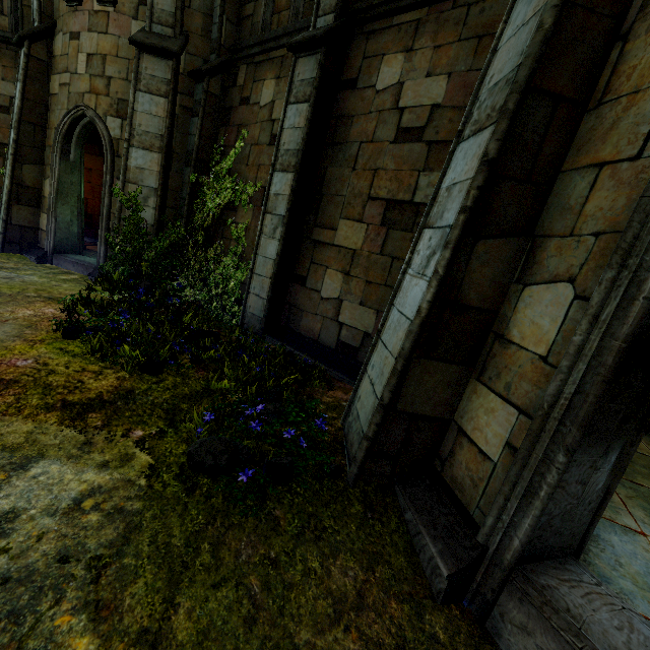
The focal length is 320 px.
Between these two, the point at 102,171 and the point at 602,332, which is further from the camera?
the point at 102,171

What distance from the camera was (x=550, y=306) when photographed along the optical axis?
2.33 meters

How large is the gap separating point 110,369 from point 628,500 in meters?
6.34

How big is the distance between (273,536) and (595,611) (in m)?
2.14

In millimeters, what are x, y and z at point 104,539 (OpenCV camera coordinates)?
(-1401, 1362, 2061)

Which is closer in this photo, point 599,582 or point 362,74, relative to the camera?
point 599,582

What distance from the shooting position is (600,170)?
2.19 metres

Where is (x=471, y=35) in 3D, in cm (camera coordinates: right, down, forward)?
(198, -392, 439)

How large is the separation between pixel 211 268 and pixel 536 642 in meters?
7.46

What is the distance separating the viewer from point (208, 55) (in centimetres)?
771

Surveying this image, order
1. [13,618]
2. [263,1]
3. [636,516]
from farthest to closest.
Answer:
[263,1]
[636,516]
[13,618]

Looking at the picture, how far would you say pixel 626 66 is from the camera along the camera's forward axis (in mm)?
2180

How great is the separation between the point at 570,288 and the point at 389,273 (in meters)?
3.00

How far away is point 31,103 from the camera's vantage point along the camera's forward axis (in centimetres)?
839

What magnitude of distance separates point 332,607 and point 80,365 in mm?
3799

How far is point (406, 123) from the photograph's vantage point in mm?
4957

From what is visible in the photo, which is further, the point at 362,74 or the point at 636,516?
the point at 362,74

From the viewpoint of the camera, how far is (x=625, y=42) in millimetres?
2223

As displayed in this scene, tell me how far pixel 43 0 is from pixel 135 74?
12.7ft

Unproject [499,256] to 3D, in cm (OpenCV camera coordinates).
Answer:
(142, -56, 264)

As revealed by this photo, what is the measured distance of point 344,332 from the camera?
5594mm

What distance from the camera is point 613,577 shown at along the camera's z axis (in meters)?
2.68

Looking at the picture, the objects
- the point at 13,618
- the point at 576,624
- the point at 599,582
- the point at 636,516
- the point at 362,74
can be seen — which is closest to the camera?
the point at 13,618
